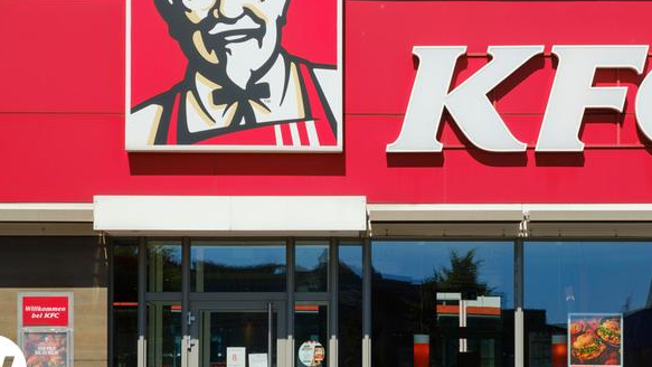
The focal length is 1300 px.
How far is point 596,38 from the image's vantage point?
1580 centimetres

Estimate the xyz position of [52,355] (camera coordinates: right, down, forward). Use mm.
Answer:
(-3317, 2081, 16078)

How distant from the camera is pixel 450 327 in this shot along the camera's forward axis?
16100 millimetres

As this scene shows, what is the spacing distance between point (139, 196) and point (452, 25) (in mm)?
4330

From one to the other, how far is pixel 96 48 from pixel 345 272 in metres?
4.11

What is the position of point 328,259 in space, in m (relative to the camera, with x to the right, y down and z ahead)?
(0.03, 0.94, 16.31)

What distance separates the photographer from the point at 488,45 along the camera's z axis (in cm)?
1588

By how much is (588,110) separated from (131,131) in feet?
18.3

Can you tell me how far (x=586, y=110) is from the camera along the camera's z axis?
51.7ft

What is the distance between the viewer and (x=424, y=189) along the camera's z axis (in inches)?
624

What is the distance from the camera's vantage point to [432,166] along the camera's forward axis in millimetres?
15856

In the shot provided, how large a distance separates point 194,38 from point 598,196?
5291mm

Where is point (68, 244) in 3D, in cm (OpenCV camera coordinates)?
(-314, 74, 1616)

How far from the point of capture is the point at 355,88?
52.4ft

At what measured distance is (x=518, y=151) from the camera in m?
15.7

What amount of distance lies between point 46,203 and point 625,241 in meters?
7.12

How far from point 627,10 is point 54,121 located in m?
7.17

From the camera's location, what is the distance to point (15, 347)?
16.0 m
